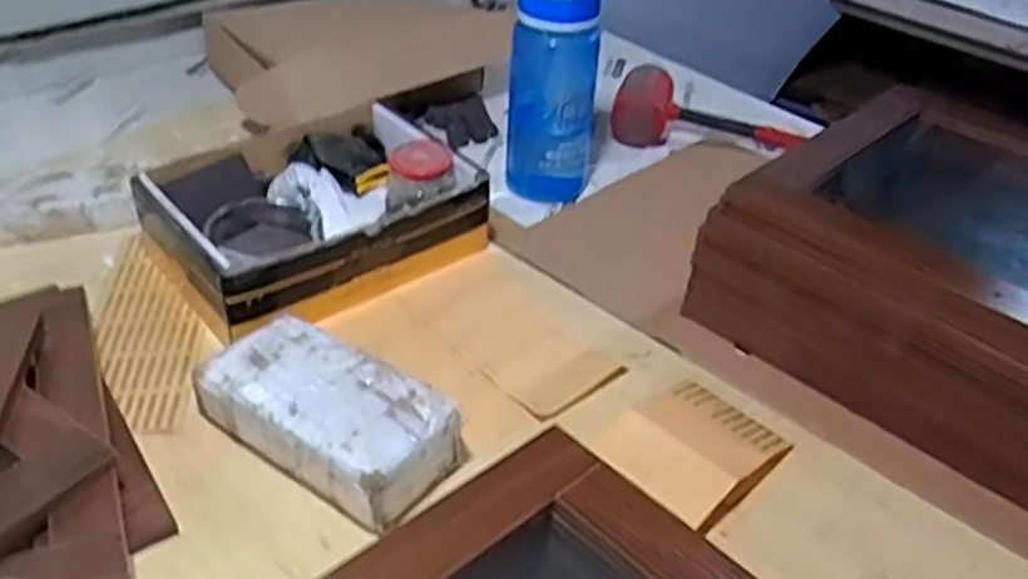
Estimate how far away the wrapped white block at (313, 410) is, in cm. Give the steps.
Endpoints: (231, 344), (436, 484)
Actual size: about 20.4 cm
Apparent size = sqrt((436 - 231)^2 + (484 - 344)^2) = 248 px
Focal length: about 880 px
Depth = focal length * actual size / apparent size = 880 * 20.4 / 248 = 72.4 cm
